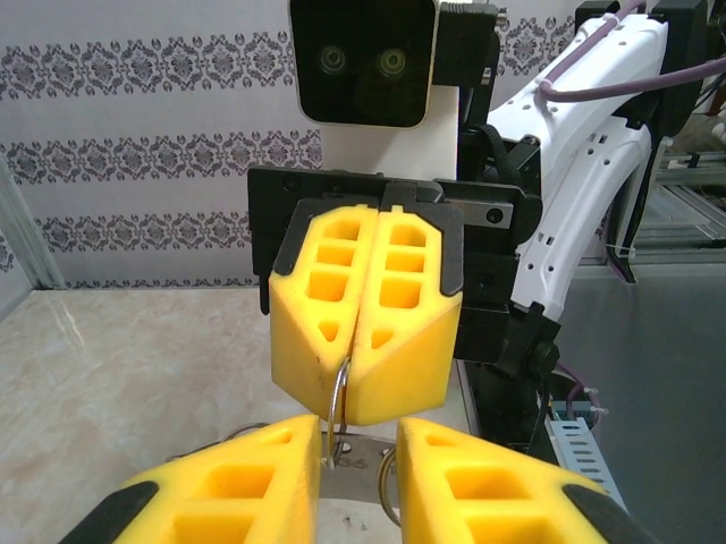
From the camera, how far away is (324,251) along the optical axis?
0.409 feet

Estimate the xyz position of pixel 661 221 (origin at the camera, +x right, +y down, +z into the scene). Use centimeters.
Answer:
(59.4, -10.5, 85.5)

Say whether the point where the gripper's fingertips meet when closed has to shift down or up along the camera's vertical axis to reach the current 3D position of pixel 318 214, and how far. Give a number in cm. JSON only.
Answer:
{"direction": "up", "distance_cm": 5.3}

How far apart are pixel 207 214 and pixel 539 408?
58.5 cm

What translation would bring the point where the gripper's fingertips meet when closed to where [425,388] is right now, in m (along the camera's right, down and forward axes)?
(0.017, -0.007, 0.016)

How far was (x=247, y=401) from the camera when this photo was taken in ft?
1.774

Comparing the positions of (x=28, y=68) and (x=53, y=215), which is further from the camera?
(x=53, y=215)

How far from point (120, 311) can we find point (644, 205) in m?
0.829

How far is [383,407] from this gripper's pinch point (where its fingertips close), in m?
0.011

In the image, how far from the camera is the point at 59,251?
815 millimetres

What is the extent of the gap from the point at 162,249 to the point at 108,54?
319mm

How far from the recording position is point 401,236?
133 mm

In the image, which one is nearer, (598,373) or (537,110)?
(537,110)

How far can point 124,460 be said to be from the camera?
480 millimetres

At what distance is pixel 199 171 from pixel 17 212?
1.121ft

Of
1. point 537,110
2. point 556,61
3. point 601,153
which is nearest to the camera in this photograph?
point 537,110

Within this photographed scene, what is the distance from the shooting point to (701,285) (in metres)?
0.686

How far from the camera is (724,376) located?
20.89 inches

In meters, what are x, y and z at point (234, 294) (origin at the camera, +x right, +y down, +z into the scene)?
(-0.200, 0.030, 0.736)

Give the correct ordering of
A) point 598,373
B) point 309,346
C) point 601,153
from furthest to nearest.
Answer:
point 598,373 → point 601,153 → point 309,346

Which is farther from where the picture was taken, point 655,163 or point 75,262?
point 75,262

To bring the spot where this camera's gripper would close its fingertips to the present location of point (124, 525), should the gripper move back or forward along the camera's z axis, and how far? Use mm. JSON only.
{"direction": "back", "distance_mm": 38}

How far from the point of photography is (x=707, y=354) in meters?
0.563

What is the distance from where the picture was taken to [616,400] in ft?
1.673

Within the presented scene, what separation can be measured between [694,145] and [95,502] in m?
1.403

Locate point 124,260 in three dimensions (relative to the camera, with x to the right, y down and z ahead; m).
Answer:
(-0.426, -0.029, 0.818)

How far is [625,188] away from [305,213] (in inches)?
27.12
